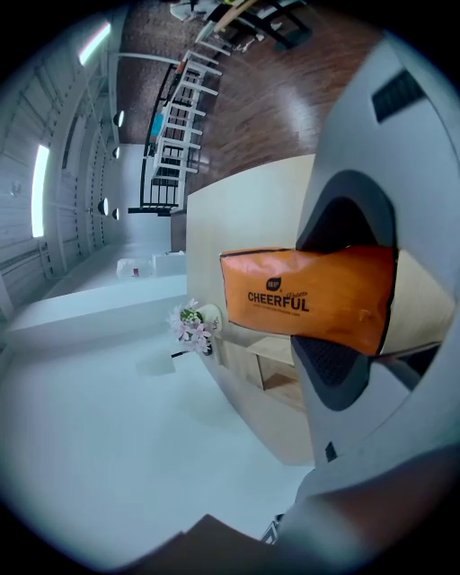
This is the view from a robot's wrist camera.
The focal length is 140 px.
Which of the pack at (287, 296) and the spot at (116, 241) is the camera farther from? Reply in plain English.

The spot at (116, 241) sits farther back.

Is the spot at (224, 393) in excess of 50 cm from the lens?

yes

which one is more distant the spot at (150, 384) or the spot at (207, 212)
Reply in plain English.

Probably the spot at (150, 384).

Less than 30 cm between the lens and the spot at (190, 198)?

no

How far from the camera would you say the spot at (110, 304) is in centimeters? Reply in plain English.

It's roughly 90.5 cm from the lens.

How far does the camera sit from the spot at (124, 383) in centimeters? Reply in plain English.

I'd estimate 60.6 cm.

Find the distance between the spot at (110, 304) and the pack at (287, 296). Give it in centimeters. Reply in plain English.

About 131.6 cm.

